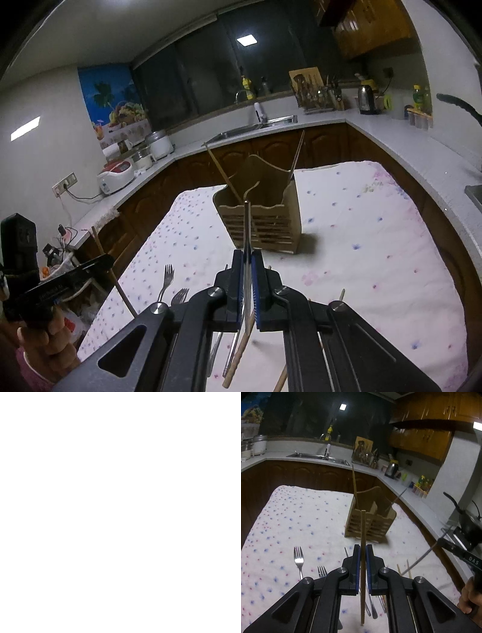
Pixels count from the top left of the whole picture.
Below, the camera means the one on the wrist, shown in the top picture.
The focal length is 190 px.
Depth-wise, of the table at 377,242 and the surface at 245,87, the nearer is the table at 377,242.
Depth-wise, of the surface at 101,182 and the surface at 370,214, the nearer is the surface at 370,214.
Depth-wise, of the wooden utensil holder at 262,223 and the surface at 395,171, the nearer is the wooden utensil holder at 262,223.
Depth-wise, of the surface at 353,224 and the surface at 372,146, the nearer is the surface at 353,224.
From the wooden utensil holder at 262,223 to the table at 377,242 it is 23.2 cm.
